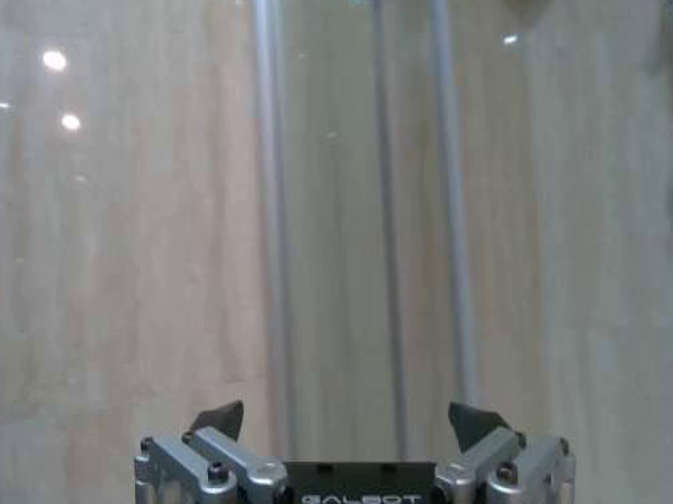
- between pixel (616, 479) and pixel (241, 361) which is further from camera
- pixel (616, 479)
- Between pixel (486, 173) and pixel (549, 290), what's the distance? Give it in mm.
- approximately 308 millimeters
- I'm trying to figure out if pixel (49, 499) or pixel (567, 200) is closer to the camera. Which?
- pixel (49, 499)
- What distance separates pixel (567, 200) from pixel (618, 185)? Give it in mm.
- approximately 125 millimeters
- Depth estimate for pixel (618, 185), please. Give it in mm.
- approximately 1060 millimeters
